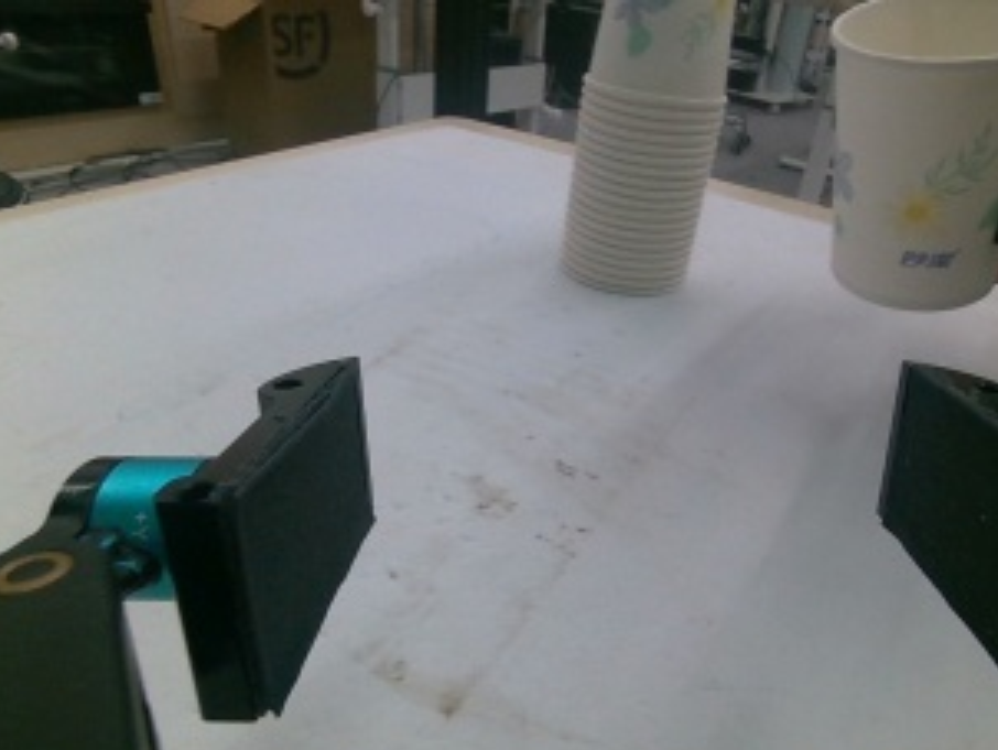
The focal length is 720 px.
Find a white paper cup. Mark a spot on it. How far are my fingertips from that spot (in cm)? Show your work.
Where the fingertips would meet: at (623, 443), depth ≈ 11.4 cm
White paper cup: at (662, 54), depth ≈ 32.4 cm
Forward = object depth - fingertip depth = 32.4 - 11.4 = 21.0 cm
Right of the fingertips ≈ 3.6 cm
Down from the fingertips ≈ -16.2 cm
Total distance = √(forward² + right² + down²) = √(21.0² + 3.6² + (-16.2)²) = 26.8 cm
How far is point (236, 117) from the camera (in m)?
2.459
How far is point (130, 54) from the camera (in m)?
2.313
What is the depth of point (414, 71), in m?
2.214
